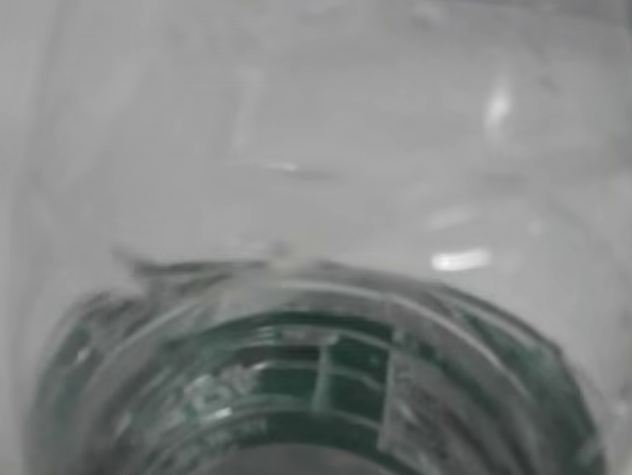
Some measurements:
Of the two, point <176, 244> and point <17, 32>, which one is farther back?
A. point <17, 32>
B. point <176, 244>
A.
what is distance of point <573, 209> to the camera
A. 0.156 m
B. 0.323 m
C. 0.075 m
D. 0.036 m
B.
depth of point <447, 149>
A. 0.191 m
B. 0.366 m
B.
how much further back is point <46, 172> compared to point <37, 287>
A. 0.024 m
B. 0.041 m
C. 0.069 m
C.
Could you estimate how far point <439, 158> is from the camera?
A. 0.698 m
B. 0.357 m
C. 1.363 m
B.
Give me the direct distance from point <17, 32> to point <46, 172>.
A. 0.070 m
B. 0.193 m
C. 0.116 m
B.
